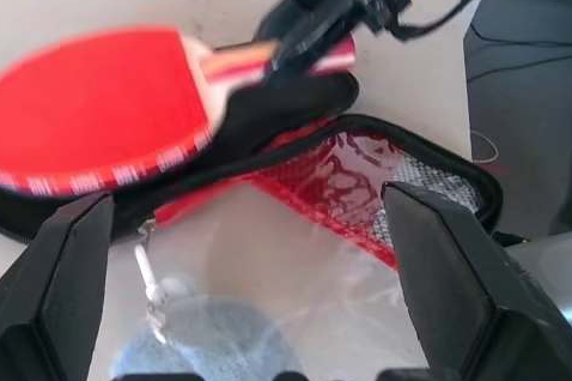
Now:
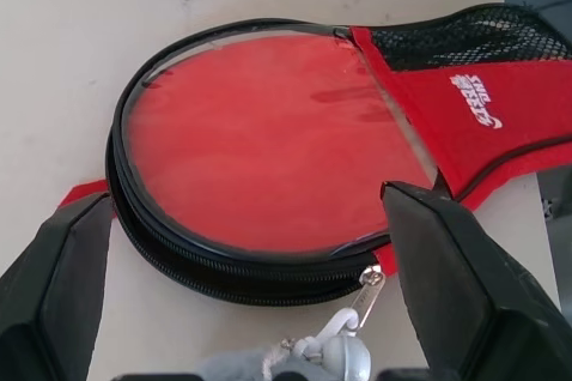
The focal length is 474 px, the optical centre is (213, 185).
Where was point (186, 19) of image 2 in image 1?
hidden
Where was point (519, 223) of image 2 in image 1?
hidden
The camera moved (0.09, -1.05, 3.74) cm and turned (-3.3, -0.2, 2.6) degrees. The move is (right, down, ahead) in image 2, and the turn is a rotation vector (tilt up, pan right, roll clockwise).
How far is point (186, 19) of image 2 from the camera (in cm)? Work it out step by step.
In image 1: hidden, so can't triangulate
Depth by eye: about 37.5 cm
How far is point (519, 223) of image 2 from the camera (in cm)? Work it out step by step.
In image 1: hidden, so can't triangulate
Depth by eye: about 25.5 cm
